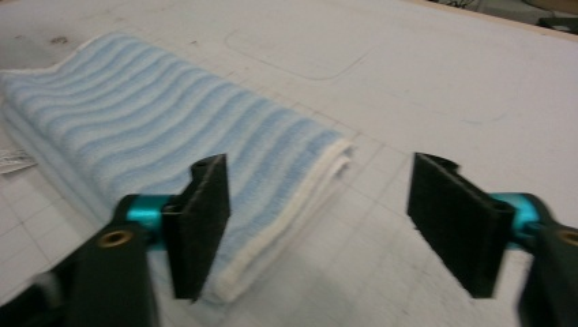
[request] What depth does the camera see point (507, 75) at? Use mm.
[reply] The depth is 264 mm.
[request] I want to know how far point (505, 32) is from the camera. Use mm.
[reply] The camera is 314 mm from point (505, 32).
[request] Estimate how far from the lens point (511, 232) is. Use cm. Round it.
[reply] Point (511, 232) sits about 7 cm away.
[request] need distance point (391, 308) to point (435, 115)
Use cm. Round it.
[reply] Roughly 16 cm in a straight line.
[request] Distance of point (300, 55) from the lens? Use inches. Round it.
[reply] The depth is 12 in.
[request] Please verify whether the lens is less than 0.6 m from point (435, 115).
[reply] yes
